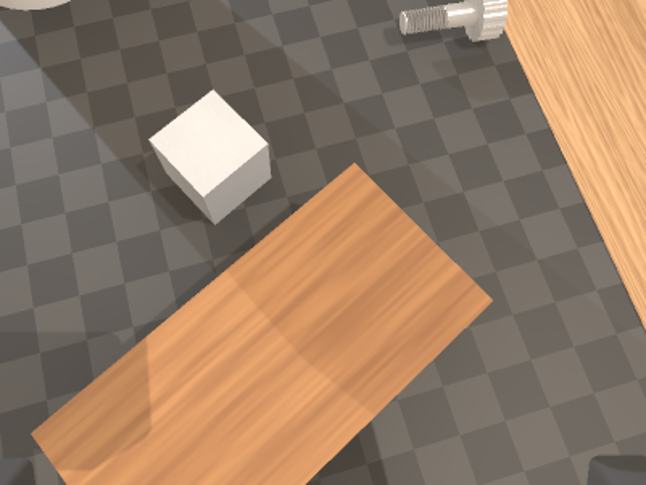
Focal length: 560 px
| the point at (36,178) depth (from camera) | 183 mm |
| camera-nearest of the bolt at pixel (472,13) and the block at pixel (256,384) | the block |
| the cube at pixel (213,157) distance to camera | 161 mm |
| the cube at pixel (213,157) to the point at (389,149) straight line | 62 mm |
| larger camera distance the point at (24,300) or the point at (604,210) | the point at (604,210) |
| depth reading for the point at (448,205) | 187 mm |
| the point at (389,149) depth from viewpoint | 192 mm |
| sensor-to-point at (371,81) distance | 199 mm |
